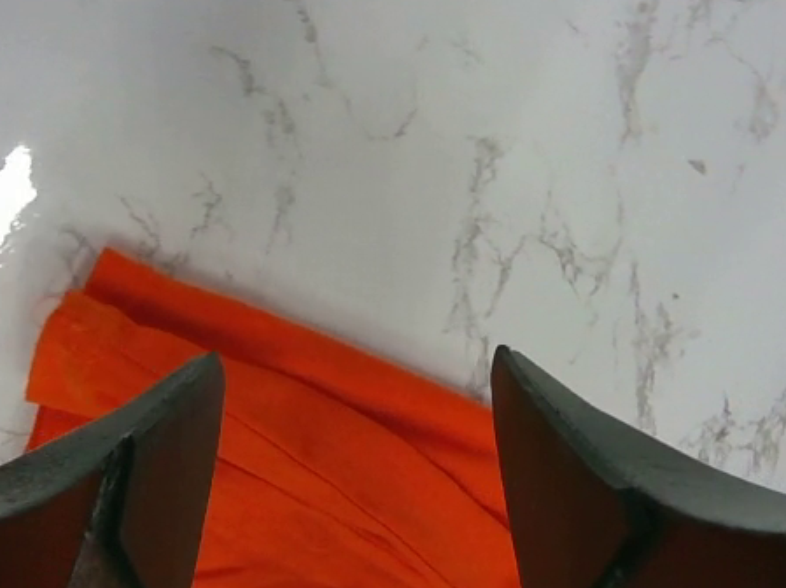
Along the gripper's axis, how far is the orange cloth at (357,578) ahead of the jaws (cm)?
=> 1.0 cm
